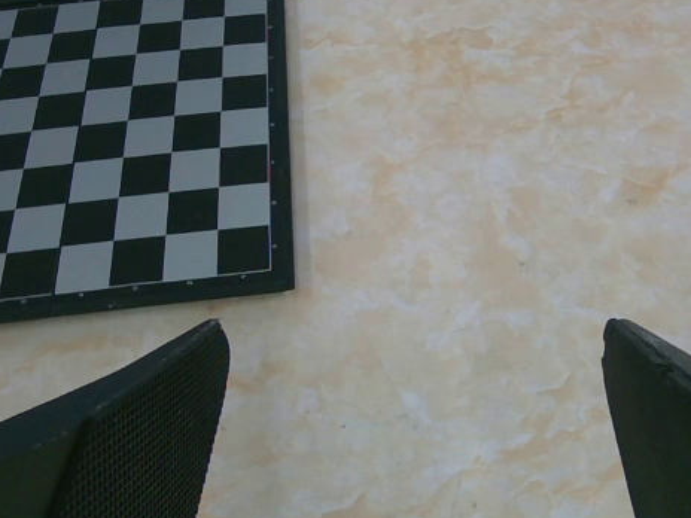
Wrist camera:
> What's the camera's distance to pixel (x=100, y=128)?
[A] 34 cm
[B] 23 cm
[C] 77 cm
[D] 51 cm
[D] 51 cm
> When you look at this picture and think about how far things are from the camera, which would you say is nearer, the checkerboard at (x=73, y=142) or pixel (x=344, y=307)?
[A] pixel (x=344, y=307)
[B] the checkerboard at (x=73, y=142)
[A] pixel (x=344, y=307)
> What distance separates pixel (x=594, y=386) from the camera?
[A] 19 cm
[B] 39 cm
[B] 39 cm
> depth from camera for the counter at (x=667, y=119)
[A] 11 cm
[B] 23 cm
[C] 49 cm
[C] 49 cm
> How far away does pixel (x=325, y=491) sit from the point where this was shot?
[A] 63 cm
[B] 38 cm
[B] 38 cm
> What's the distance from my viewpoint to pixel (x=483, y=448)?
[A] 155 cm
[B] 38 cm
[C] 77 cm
[B] 38 cm
